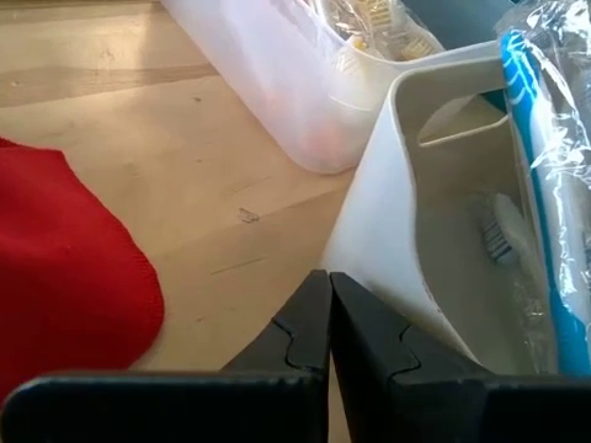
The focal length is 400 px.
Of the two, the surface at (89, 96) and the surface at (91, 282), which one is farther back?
surface at (89, 96)
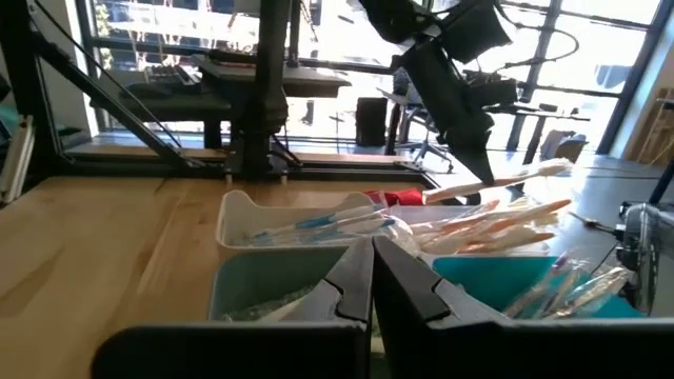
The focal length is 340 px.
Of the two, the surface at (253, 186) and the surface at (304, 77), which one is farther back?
surface at (304, 77)
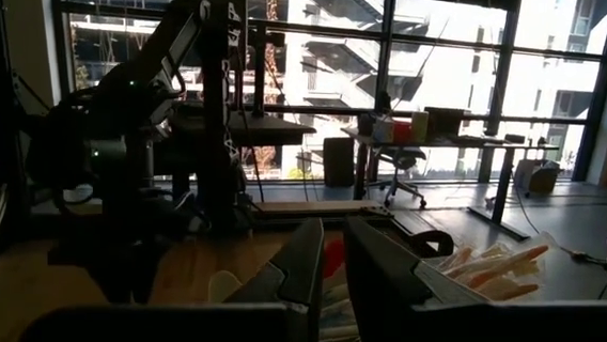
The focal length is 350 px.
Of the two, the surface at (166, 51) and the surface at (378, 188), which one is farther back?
surface at (378, 188)
